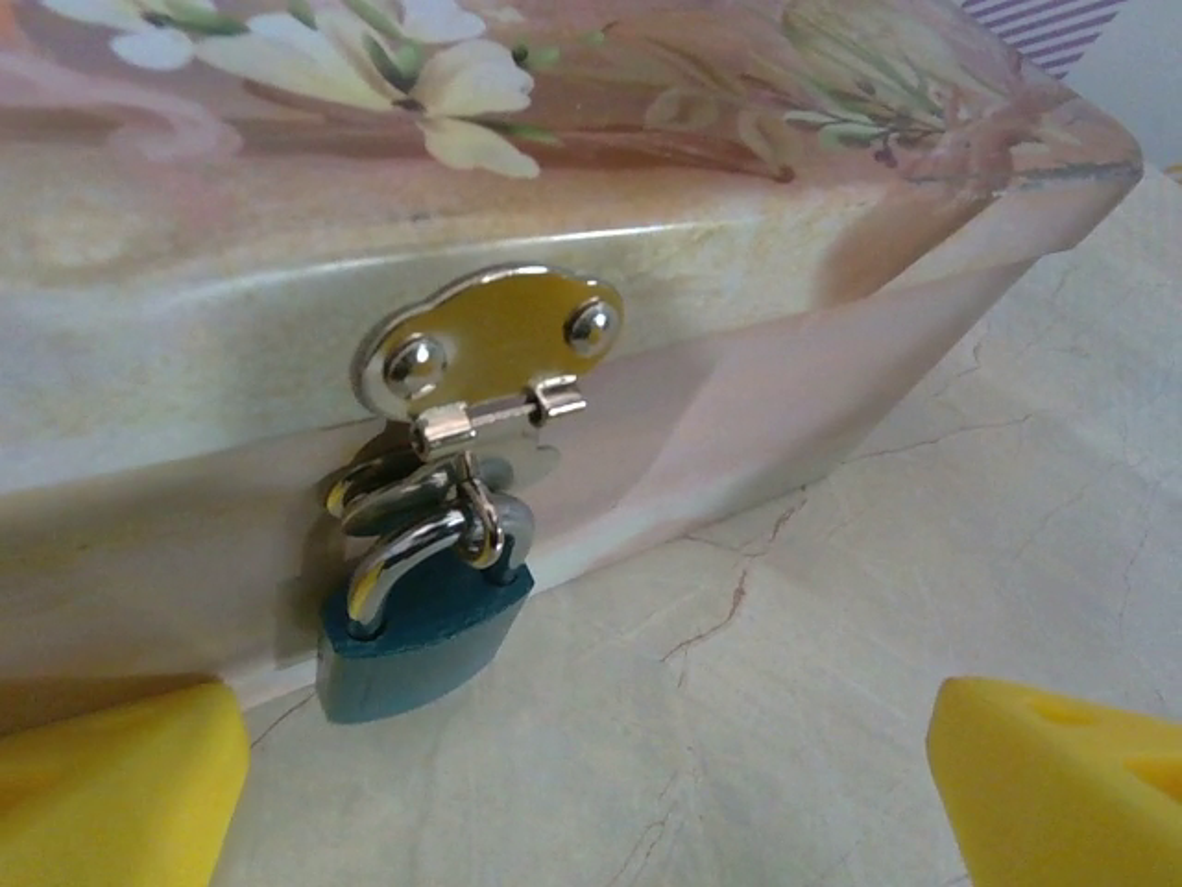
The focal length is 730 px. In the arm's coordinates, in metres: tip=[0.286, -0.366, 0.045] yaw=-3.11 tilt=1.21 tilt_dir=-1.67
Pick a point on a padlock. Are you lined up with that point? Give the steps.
Padlock: pixel (422, 638)
Going straight down, the gripper lands at: (534, 778)
Gap right in the image ≈ -0.022 m
Gap up in the image ≈ 0.006 m
Image right, in the arm's axes = (cos(yaw), sin(yaw)) = (cos(-3.11), sin(-3.11)) = (-1.000, -0.032)
Image up, in the arm's axes = (-sin(yaw), cos(yaw)) = (0.032, -1.000)
Move = gap right × image right + gap up × image up = -0.022 × (-1.000, -0.032) + 0.006 × (0.032, -1.000) = (0.022, -0.005) m
New position = tip + move = (0.286, -0.366) + (0.022, -0.005) = (0.308, -0.371) m
Distance to move = √(0.022² + (-0.005)²) = 0.023 m
Lined up (within 0.02 m)? 0.023 ≥ 0.02, so no
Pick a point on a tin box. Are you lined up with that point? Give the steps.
Tin box: pixel (612, 167)
Going straight down, the gripper lands at: (534, 778)
Gap right in the image ≈ -0.017 m (measured in the arm's xy plane; from this camera angle, the point appears right of the landing spot)
Gap up in the image ≈ 0.025 m
Image right, in the arm's axes = (cos(yaw), sin(yaw)) = (cos(-3.11), sin(-3.11)) = (-1.000, -0.032)
Image up, in the arm's axes = (-sin(yaw), cos(yaw)) = (0.032, -1.000)
Move = gap right × image right + gap up × image up = -0.017 × (-1.000, -0.032) + 0.025 × (0.032, -1.000) = (0.018, -0.024) m
New position = tip + move = (0.286, -0.366) + (0.018, -0.024) = (0.304, -0.390) m
Distance to move = √(0.018² + (-0.024)²) = 0.030 m
Lined up (within 0.02 m)? 0.030 ≥ 0.02, so no
